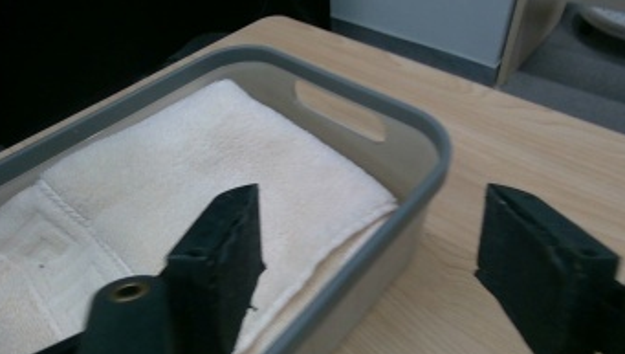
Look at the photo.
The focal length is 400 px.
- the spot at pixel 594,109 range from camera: 1.215 meters
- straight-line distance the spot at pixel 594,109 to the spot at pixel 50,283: 1.470 meters
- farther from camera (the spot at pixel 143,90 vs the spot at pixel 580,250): the spot at pixel 143,90
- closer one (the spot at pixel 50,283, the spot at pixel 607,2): the spot at pixel 50,283
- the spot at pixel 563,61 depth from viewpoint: 1.421 meters
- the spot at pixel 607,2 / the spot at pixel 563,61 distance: 0.413 meters
